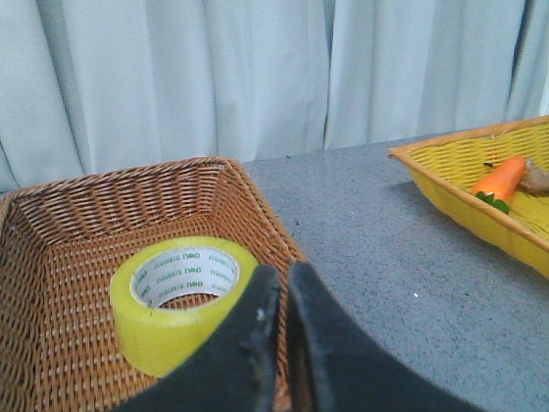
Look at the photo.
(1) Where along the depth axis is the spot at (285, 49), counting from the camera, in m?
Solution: approximately 0.630 m
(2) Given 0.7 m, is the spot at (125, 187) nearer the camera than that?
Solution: yes
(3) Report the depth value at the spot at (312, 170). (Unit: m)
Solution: approximately 0.690 m
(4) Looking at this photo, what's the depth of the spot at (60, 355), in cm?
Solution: approximately 37.9 cm
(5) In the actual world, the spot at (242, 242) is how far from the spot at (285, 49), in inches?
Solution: approximately 11.5 in
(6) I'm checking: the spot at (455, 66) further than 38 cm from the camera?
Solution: yes
